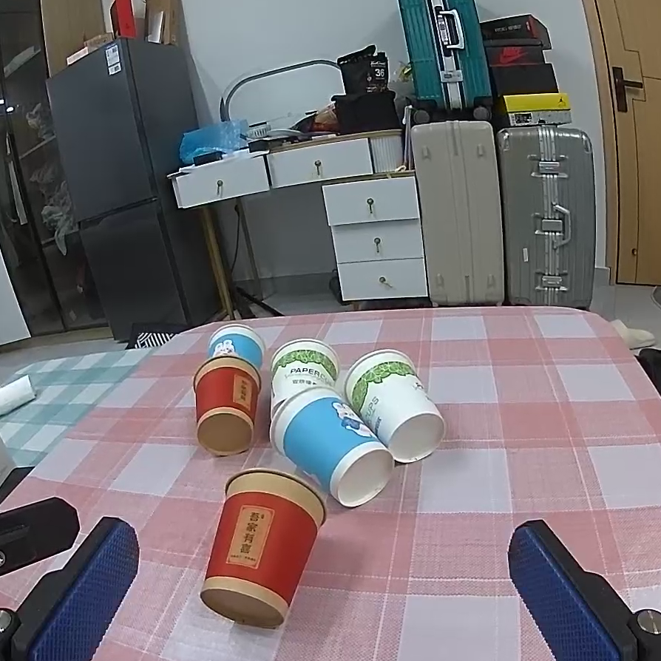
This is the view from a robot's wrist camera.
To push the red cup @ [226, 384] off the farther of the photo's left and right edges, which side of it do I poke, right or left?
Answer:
Left
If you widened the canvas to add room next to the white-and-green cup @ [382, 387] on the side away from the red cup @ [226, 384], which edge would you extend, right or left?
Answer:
Right
